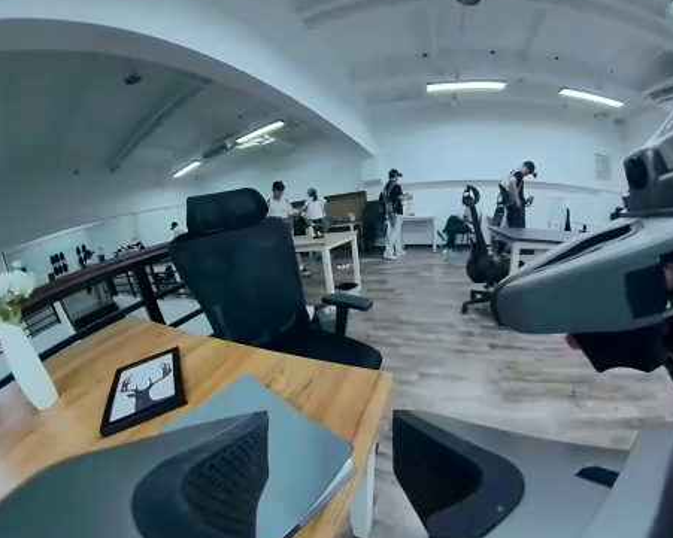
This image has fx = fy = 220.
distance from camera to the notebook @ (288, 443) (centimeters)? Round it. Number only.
20

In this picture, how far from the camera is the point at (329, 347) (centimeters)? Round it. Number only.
92

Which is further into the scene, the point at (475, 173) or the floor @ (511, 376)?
point at (475, 173)

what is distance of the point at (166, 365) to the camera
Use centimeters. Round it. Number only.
36

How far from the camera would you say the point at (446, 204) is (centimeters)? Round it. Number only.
458

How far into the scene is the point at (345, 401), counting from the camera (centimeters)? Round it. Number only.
27

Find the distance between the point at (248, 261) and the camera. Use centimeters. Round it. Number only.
92

